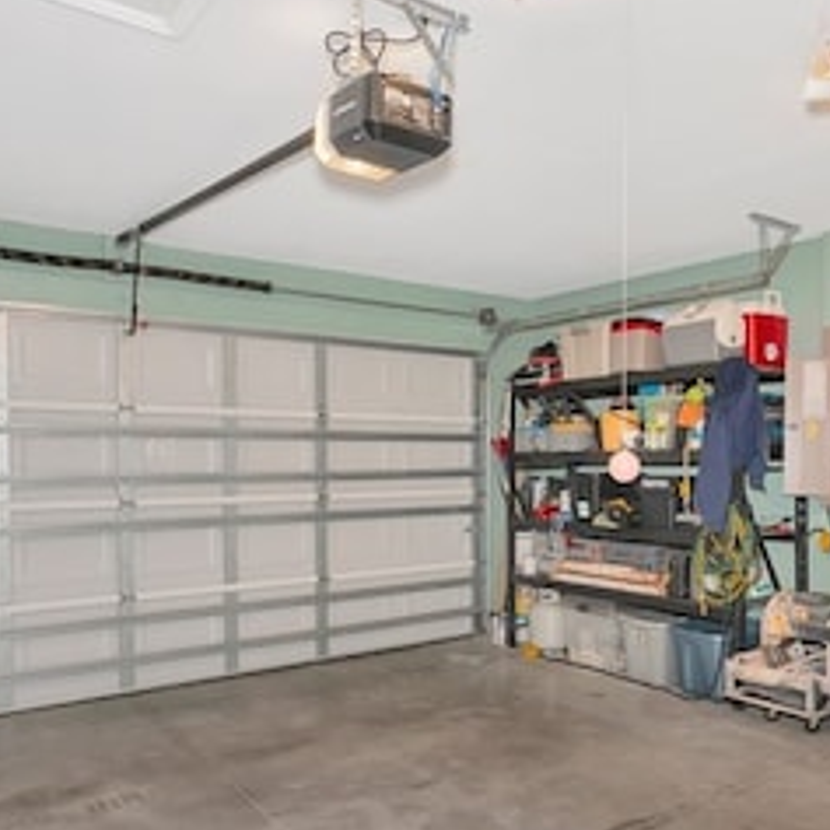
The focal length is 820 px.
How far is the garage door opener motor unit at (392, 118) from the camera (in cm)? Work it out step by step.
Edges: (314, 130), (453, 129)
Actual size ~ 39.4 cm
Size in pixels = sqrt((453 - 314)**2 + (130 - 129)**2) = 139 px
Depth = focal length * actual size / size in pixels = 820 * 39.4 / 139 = 232.4 cm
